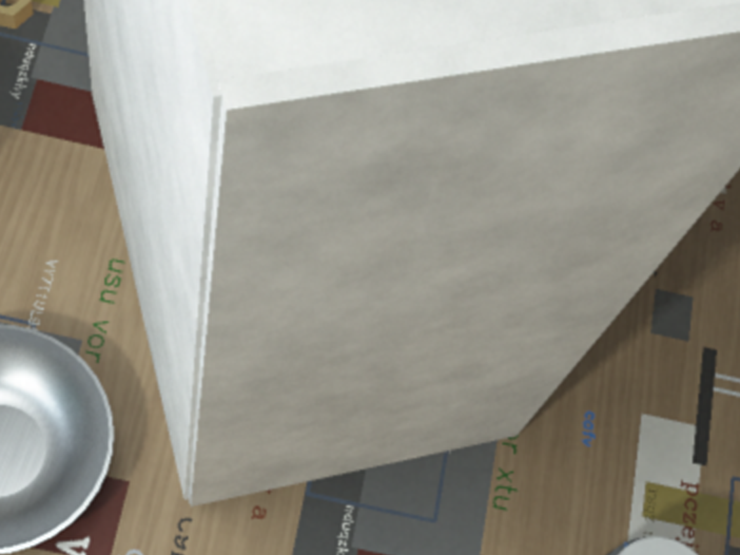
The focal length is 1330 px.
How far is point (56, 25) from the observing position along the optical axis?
1215mm

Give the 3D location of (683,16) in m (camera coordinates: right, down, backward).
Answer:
(0.130, -0.108, -0.561)

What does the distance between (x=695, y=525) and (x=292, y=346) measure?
1.621ft

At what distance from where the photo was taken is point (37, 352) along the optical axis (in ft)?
3.469

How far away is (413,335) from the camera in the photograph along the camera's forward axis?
0.809m

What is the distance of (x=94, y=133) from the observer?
3.858ft

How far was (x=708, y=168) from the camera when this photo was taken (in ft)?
2.262

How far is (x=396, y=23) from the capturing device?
0.539 meters

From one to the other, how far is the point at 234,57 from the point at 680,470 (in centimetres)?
72.7

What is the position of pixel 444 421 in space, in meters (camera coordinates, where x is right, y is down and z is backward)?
(0.057, 0.110, -1.012)

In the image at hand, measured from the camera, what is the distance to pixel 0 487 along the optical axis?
103.1cm

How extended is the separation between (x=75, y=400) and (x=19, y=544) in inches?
5.09

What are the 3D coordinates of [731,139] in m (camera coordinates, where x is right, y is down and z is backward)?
(0.178, -0.067, -0.664)

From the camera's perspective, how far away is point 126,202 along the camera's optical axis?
3.426 ft

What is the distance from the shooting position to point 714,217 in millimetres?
1236
